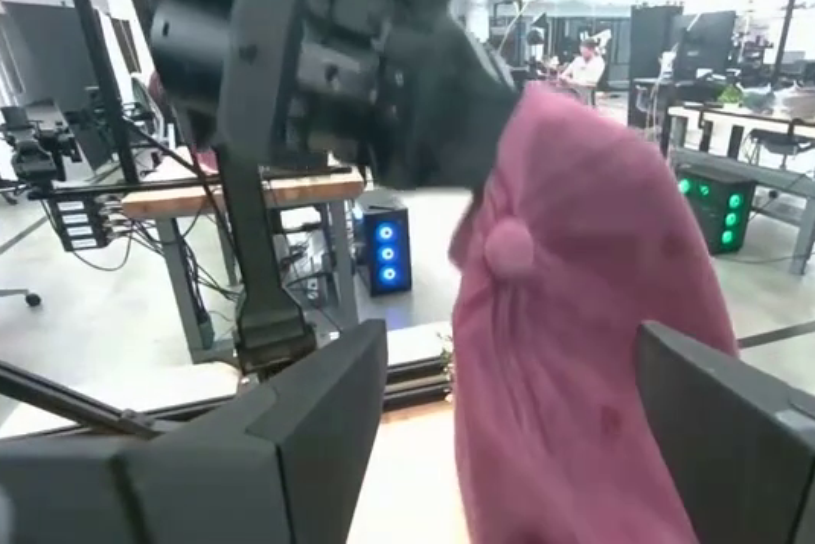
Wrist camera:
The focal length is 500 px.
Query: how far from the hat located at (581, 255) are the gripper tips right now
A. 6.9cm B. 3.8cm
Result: A.
